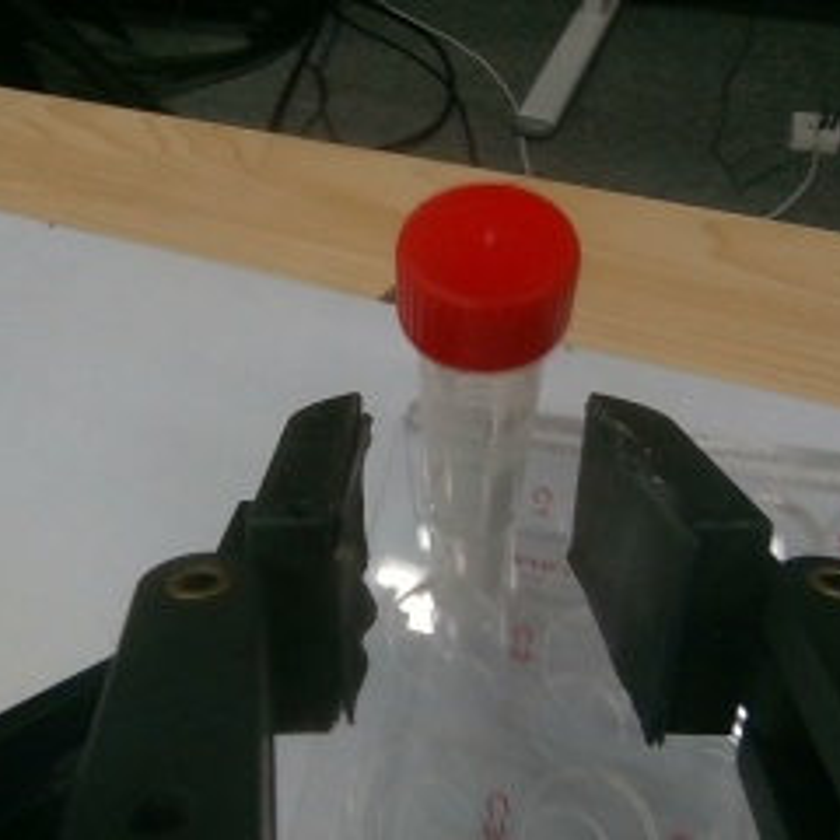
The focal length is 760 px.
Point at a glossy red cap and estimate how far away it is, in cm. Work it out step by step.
Pixel: (488, 239)
Edges: (488, 187), (488, 369)
Size in pixels = 369 − 187 = 182 px
Real size ≈ 2.1 cm
Depth = focal length × real size / size in pixels = 760 × 2.1 / 182 = 8.8 cm
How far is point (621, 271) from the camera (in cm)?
27.8
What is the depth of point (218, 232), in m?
0.312
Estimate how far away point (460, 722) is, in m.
0.171
